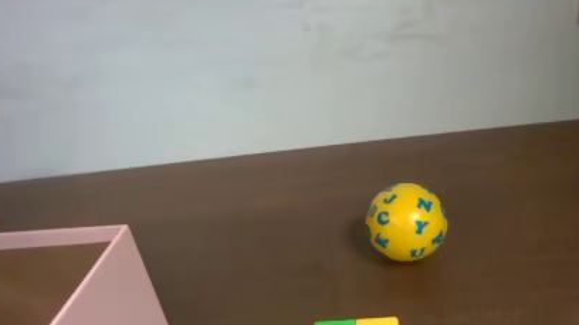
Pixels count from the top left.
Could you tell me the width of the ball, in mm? Approx. 61 millimeters.
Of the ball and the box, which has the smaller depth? The box.
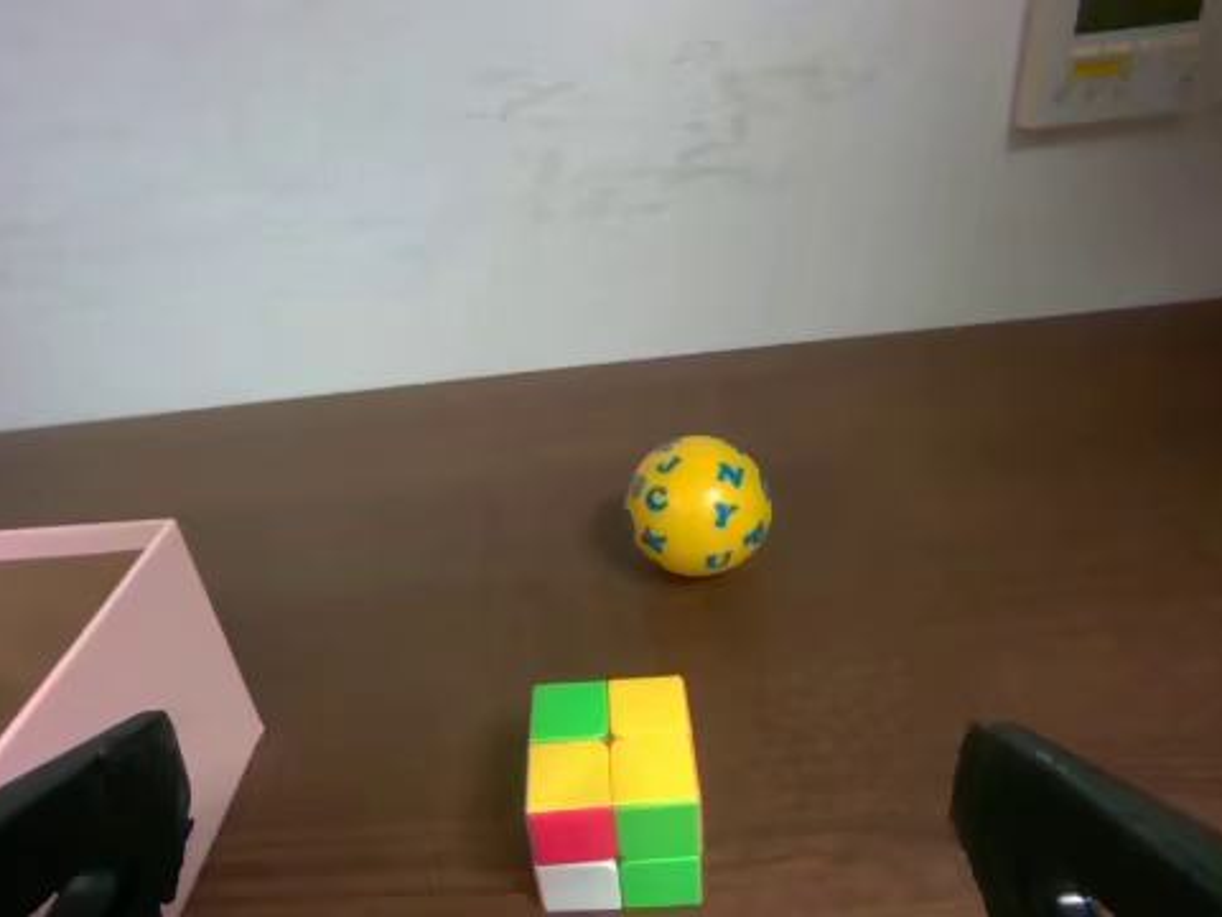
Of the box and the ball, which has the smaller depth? The box.
